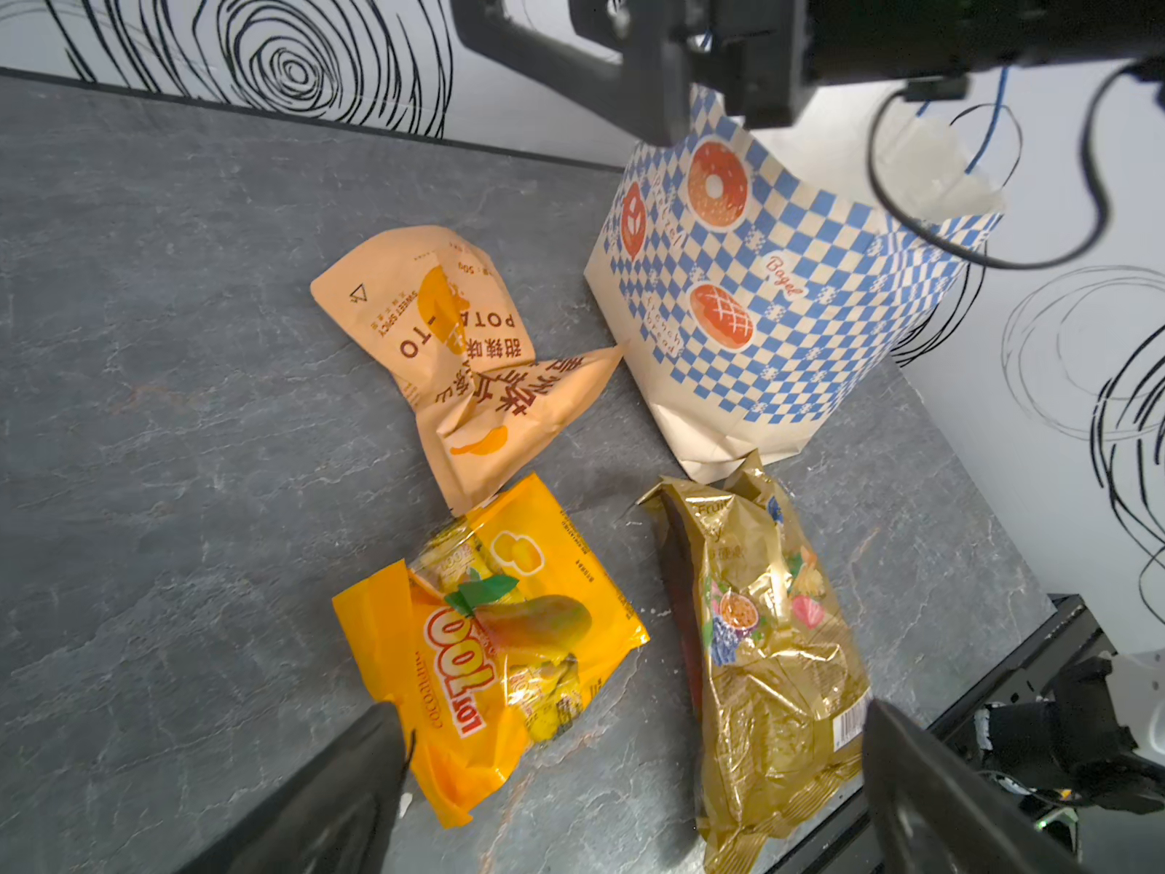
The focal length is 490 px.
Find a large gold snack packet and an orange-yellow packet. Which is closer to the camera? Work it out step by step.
Large gold snack packet: pixel (778, 681), depth ≈ 34.0 cm
Orange-yellow packet: pixel (491, 635), depth ≈ 25.9 cm
Compare the depths: 25.9 < 34.0
Closer to the camera: orange-yellow packet
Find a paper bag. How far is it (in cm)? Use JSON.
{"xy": [764, 283], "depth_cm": 30.8}
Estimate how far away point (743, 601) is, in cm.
35.6
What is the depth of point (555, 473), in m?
0.41
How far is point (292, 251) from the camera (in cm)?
41.1
